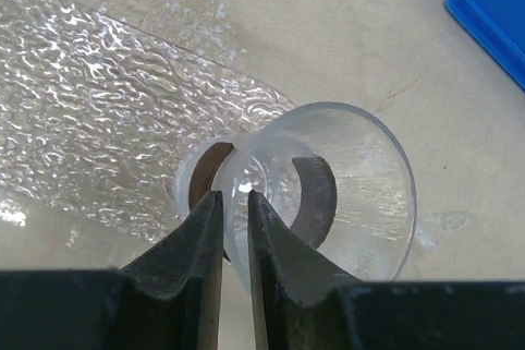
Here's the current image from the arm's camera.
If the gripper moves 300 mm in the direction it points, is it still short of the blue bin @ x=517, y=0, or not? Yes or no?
No.
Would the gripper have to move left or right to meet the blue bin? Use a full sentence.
For alignment with the blue bin, the direction of travel is right.
